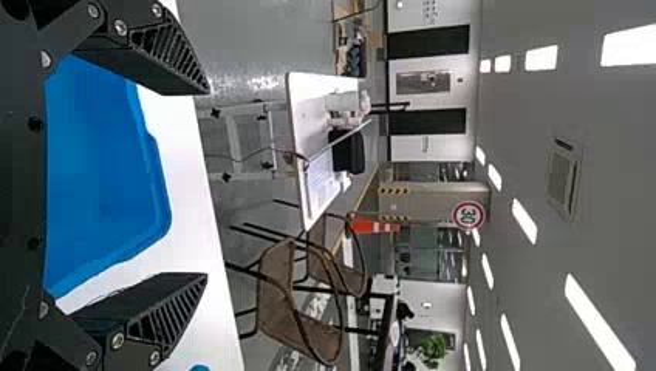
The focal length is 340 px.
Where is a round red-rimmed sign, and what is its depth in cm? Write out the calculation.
Location: (468, 215)
Endpoints: (452, 215), (485, 215)
Apparent size = 485 - 452 = 33 px
Actual size ≈ 46.5 cm
Depth = focal length · actual size / apparent size = 340 · 46.5 / 33 = 479.1 cm
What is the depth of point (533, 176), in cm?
496.7
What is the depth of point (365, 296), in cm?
232.9
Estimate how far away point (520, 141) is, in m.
5.61
